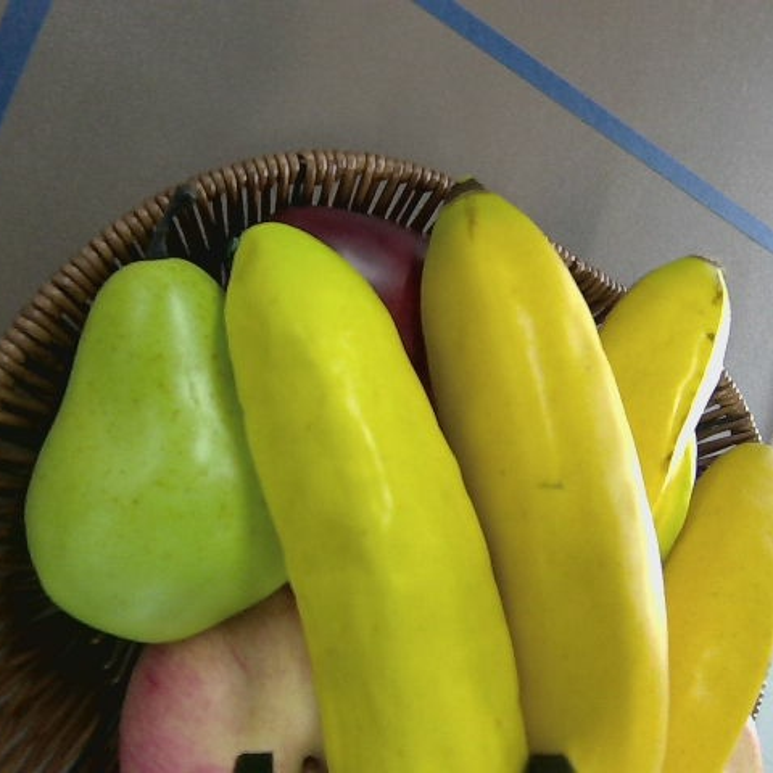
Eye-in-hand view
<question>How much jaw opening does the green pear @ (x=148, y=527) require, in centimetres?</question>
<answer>5.0</answer>
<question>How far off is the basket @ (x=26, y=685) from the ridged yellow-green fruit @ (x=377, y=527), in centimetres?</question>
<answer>11.4</answer>
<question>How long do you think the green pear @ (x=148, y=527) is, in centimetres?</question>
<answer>8.2</answer>
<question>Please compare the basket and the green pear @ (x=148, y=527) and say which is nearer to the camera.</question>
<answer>green pear</answer>
